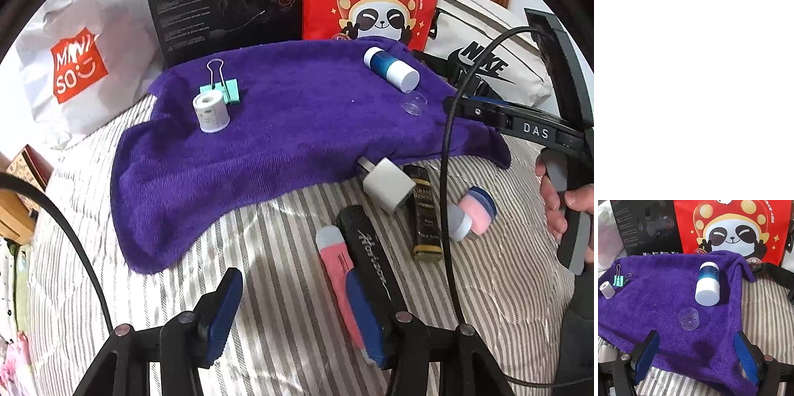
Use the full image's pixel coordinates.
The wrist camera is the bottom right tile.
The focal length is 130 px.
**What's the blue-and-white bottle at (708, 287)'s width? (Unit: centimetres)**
about 3.3 centimetres

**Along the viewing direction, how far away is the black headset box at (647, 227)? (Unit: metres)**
about 0.261 metres

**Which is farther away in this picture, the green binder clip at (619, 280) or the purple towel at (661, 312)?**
the green binder clip

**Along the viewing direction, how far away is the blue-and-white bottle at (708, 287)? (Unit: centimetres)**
about 17.0 centimetres

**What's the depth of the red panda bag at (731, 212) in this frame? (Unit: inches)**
about 7.0 inches

